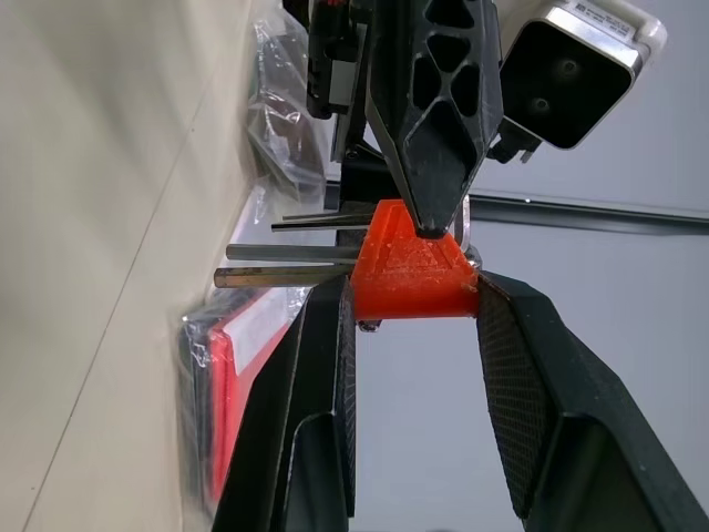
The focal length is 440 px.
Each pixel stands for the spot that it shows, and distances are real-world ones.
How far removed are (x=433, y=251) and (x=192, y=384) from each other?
329mm

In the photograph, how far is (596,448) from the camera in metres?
0.058

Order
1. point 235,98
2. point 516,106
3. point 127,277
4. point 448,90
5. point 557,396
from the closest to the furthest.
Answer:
point 557,396 < point 448,90 < point 516,106 < point 127,277 < point 235,98

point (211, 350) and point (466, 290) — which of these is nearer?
point (466, 290)

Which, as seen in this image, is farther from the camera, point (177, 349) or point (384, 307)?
point (177, 349)

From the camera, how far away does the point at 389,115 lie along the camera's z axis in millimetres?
86

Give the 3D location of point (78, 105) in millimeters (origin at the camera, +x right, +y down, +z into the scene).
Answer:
(-156, -92, 246)

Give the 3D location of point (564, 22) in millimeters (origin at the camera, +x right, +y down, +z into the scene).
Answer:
(64, -73, 128)

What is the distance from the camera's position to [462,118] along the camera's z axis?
8.3 cm

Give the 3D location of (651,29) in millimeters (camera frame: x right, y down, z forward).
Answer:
(91, -71, 129)

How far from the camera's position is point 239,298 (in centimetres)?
41.9

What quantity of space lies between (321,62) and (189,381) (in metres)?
0.316

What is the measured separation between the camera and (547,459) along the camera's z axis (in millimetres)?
61

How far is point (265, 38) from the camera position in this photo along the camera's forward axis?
0.470 meters

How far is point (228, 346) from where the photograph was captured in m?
0.359

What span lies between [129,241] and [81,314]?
0.217 feet

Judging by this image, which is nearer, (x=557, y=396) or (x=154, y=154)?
(x=557, y=396)

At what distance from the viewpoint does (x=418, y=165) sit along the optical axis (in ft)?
0.293

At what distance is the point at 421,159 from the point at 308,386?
0.168 ft

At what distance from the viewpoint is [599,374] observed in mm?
64

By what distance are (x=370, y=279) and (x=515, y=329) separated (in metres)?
0.035

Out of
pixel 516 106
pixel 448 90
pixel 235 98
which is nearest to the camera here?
pixel 448 90

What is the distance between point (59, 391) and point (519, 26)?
0.946ft
